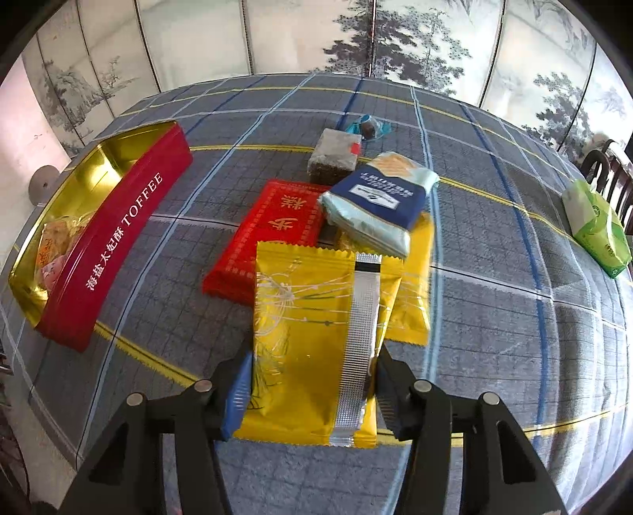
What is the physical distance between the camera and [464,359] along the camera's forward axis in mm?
120

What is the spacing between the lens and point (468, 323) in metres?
0.131

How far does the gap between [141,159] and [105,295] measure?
11.8 centimetres

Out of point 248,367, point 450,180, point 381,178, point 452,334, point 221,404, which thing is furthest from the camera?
point 450,180

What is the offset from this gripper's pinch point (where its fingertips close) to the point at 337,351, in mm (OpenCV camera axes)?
(10, -4, -30)

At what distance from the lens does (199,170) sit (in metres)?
0.213

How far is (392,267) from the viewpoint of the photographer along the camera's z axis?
0.373 feet

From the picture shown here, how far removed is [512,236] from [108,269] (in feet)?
1.151

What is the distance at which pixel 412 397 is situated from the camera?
0.069 metres

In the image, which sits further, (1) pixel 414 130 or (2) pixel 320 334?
(1) pixel 414 130

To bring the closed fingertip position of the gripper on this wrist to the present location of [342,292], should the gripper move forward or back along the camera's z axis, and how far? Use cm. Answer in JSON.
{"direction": "back", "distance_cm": 2.0}

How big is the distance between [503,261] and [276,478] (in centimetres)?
21.7

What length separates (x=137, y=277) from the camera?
0.502ft

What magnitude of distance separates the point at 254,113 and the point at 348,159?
20.1 centimetres

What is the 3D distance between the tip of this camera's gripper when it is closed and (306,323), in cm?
2.9

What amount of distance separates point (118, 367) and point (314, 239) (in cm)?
16.3

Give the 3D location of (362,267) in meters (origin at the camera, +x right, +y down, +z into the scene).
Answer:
(0.024, -0.003, 0.112)

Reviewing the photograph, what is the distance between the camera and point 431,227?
0.486ft

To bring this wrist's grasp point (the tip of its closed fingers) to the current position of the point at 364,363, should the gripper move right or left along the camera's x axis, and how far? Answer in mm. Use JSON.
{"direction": "right", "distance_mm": 21}

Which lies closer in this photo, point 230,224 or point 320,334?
point 320,334

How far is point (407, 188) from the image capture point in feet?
0.500

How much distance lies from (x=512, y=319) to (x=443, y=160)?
18.0cm

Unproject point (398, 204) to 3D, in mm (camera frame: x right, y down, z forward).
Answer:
(52, -42, 136)

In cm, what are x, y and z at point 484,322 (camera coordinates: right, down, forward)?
(11.5, 3.2, 13.1)

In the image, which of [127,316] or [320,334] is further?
[127,316]

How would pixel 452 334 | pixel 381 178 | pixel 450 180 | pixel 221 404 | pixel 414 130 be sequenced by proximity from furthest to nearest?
pixel 414 130, pixel 450 180, pixel 381 178, pixel 452 334, pixel 221 404

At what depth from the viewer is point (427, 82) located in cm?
63.6
